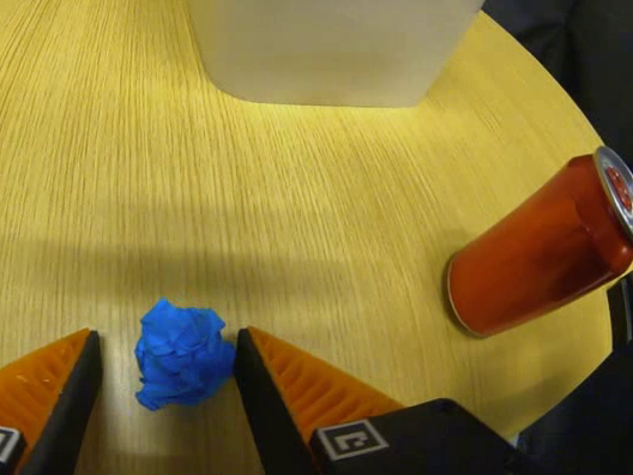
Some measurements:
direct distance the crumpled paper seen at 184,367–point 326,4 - 203 millimetres
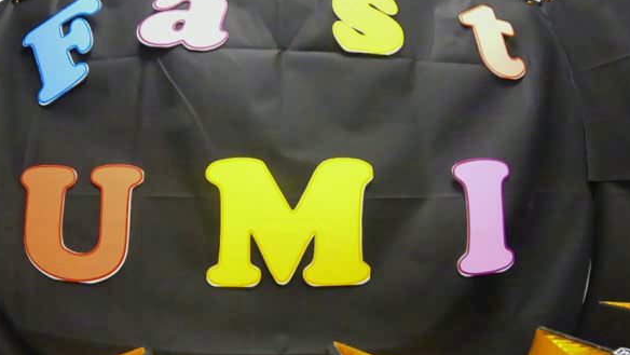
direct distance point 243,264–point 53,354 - 510 millimetres
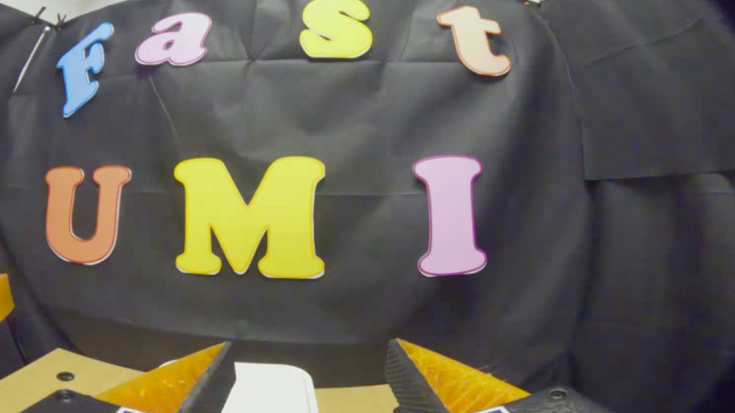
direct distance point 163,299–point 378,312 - 500 millimetres
